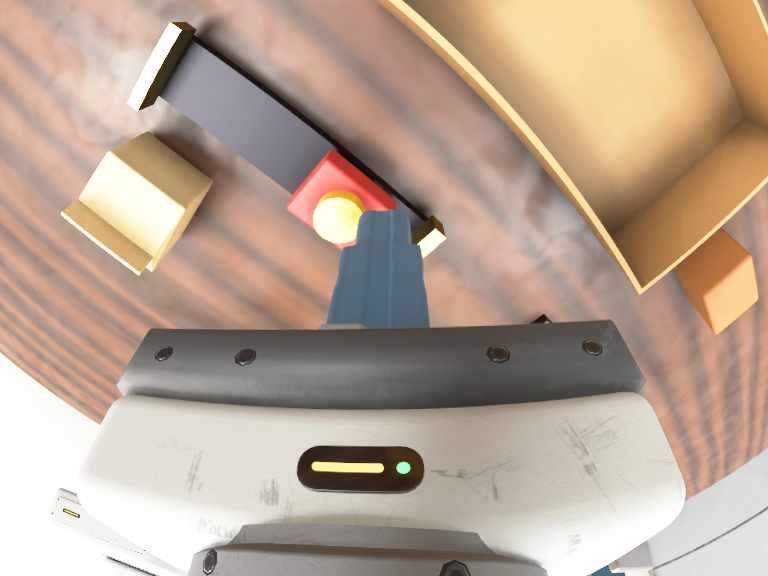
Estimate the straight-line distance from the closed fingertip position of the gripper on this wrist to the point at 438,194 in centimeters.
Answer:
6.2

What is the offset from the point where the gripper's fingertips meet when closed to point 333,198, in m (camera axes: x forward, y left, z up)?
(0.007, 0.023, 0.016)

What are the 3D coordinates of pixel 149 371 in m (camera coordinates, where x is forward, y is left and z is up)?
(0.070, 0.050, -0.018)

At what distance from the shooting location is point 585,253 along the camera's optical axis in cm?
22.8

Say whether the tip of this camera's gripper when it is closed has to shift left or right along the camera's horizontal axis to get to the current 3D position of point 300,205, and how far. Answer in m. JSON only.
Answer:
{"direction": "left", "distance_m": 0.041}

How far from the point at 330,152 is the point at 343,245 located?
48mm

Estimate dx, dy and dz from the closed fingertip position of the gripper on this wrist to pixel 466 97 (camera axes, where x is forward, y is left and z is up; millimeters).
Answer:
(13, -41, 72)

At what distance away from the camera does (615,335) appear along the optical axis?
0.237 feet

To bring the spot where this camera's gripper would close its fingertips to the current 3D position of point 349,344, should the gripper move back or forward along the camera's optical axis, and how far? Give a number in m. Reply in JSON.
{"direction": "back", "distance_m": 0.086}

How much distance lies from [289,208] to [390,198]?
0.052 metres

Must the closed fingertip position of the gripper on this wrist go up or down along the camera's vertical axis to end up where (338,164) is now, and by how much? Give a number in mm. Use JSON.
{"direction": "up", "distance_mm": 34}

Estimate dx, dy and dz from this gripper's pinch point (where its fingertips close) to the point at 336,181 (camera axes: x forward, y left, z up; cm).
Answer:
(1.2, 2.3, 2.6)

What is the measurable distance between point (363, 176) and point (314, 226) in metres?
0.035

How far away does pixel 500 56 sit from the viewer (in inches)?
6.20

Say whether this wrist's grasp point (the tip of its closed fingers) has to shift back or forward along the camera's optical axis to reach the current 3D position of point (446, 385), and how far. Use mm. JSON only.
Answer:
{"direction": "back", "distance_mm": 96}

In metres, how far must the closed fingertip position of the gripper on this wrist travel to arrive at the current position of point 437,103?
0.076

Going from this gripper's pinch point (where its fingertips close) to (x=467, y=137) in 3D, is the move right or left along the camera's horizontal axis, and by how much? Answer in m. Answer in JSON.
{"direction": "right", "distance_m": 0.044}

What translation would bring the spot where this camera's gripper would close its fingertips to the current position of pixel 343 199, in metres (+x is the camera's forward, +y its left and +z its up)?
(0.007, 0.019, 0.016)

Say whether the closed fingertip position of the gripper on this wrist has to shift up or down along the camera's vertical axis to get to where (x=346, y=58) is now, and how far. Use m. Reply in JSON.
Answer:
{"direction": "up", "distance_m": 0.088}

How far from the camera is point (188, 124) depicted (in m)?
0.182
